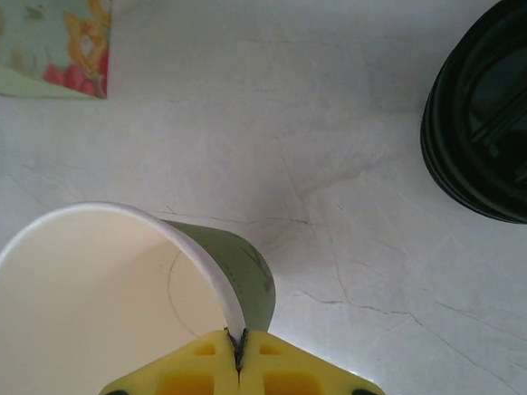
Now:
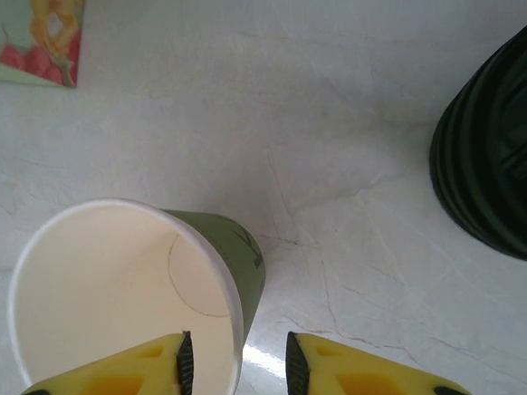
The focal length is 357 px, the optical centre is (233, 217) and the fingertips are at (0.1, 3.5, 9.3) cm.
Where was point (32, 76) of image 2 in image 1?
[70, 90]
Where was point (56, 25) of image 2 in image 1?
[88, 45]
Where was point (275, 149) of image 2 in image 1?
[283, 139]
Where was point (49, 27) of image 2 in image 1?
[82, 47]
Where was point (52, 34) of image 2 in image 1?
[85, 53]
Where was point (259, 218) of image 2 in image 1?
[272, 203]
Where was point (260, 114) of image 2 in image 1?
[268, 110]
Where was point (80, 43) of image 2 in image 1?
[108, 58]
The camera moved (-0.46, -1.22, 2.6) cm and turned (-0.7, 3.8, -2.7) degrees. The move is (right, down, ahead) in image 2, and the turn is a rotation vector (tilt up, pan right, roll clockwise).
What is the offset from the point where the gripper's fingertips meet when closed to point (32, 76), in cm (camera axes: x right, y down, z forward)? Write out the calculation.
Match in image 1: (70, 90)
Lens distortion: small, but the parallax is too slight for a reliable depth
Depth by eye ≈ 21.3 cm
Right of the camera = (x − centre x) × depth / focal length = (32 − 233) × 21.3 / 357 = -12.0 cm
Down from the camera = (y − centre y) × depth / focal length = (76 − 217) × 21.3 / 357 = -8.4 cm
Offset = (right, down, depth) − fingertips = (-12.0, -8.4, 21.3) − (0.1, 3.5, 9.3) = (-12.1, -11.9, 12.0) cm
Between the fingers? no
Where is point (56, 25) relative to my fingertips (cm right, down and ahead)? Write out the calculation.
Match in image 1: (88, 45)
Lens distortion: small, but the parallax is too slight for a reliable depth
Depth by eye ≈ 21.4 cm
Right of the camera ≈ -10.7 cm
Down from the camera ≈ -11.7 cm
Offset = (right, down, depth) − fingertips = (-10.7, -11.7, 21.4) − (0.1, 3.5, 9.3) = (-10.8, -15.2, 12.1) cm
Between the fingers? no
